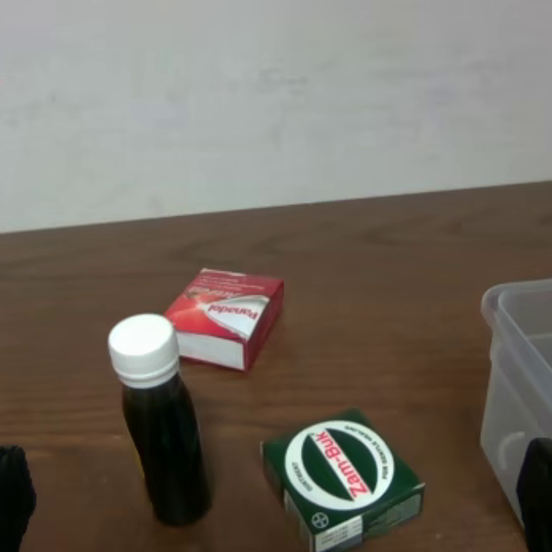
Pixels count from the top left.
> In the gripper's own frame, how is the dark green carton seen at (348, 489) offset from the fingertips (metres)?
Right 0.042 m / down 0.127 m / forward 0.111 m
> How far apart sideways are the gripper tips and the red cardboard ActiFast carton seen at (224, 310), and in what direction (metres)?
Left 0.029 m
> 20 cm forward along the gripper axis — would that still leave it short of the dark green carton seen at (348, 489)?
No
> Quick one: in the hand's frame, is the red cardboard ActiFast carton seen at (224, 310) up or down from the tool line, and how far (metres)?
Down 0.109 m
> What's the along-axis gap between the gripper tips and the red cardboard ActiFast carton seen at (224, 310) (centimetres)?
Approximately 26.0 cm
